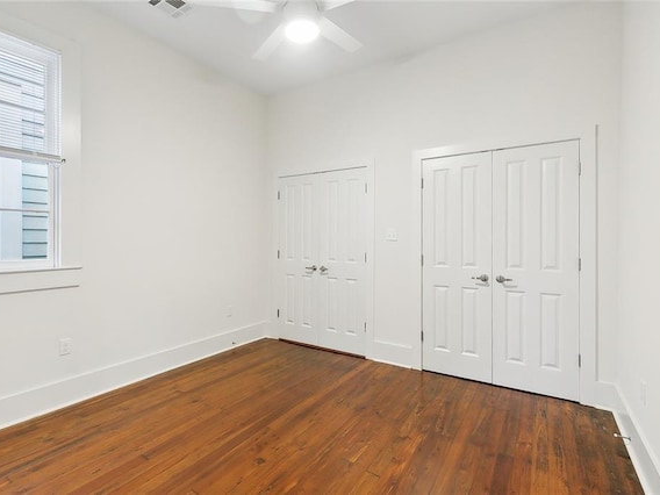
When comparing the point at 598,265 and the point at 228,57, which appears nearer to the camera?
the point at 598,265

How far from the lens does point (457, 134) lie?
3207mm

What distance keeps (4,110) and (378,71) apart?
317 cm

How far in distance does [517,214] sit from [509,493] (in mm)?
2045

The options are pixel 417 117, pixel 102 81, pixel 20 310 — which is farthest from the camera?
pixel 417 117

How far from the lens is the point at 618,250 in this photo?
2580 mm

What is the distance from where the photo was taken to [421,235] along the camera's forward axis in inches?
133

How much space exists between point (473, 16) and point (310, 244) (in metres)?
2.69

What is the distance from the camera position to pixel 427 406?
2.65 m

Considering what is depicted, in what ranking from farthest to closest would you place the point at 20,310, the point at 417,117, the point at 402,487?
1. the point at 417,117
2. the point at 20,310
3. the point at 402,487

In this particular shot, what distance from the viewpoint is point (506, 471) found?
190cm

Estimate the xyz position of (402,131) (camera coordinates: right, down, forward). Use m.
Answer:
(0.73, -1.17, 3.49)

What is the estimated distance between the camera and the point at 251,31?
304 cm

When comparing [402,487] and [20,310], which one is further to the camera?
[20,310]

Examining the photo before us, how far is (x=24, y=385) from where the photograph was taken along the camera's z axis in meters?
2.37

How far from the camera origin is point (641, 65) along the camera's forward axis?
208 centimetres

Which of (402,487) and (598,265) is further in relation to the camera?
(598,265)

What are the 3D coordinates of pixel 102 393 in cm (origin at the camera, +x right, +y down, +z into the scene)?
(-186, 120, 278)

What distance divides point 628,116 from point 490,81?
1.07m

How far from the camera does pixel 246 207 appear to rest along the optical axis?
4.22 m

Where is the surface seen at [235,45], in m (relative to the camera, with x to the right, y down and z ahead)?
(-0.91, -1.93, 3.27)

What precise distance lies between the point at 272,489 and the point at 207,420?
0.89 meters

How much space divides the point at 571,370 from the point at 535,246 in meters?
1.00
